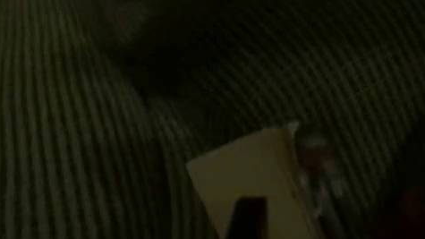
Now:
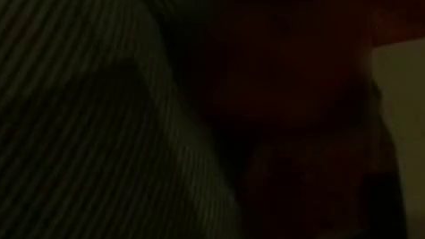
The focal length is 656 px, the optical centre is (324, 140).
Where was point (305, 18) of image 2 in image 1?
out of view
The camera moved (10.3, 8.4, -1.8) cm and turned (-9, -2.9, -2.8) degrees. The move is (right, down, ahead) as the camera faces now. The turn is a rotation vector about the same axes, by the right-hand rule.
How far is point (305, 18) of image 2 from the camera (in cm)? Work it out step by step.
Match in image 1: out of view, so can't triangulate
Depth by eye ≈ 34.0 cm
